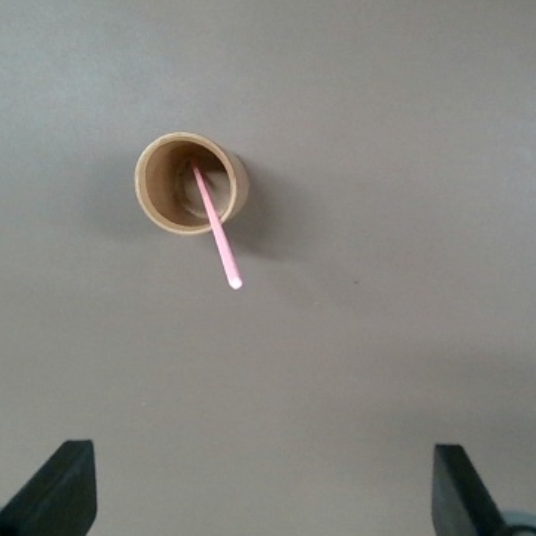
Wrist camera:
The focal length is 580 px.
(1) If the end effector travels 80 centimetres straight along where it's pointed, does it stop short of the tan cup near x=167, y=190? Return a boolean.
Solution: False
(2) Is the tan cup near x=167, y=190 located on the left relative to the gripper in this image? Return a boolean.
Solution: True
